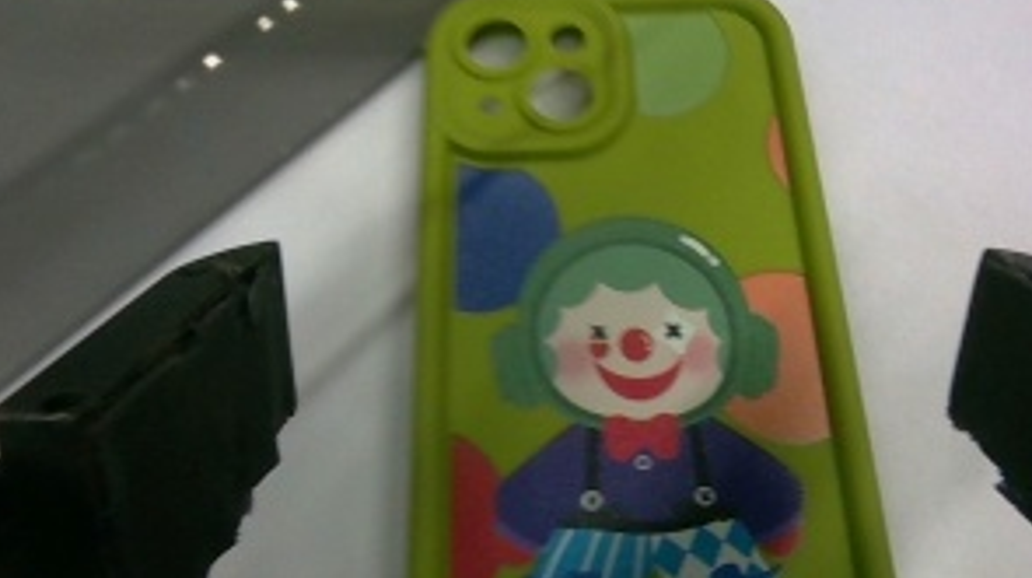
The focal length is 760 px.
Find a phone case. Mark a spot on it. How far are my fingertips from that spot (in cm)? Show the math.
Where the fingertips would meet: at (617, 307), depth ≈ 11.4 cm
Phone case: at (648, 537), depth ≈ 11.9 cm
Ahead = object depth − fingertip depth = 11.9 − 11.4 = 0.5 cm
Right of the fingertips ≈ 0.5 cm
Down from the fingertips ≈ 3.7 cm
Total distance = √(ahead² + right² + down²) = √(0.5² + 0.5² + 3.7²) = 3.8 cm
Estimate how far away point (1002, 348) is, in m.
0.081
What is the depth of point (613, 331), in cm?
13.2
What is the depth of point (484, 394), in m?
0.128
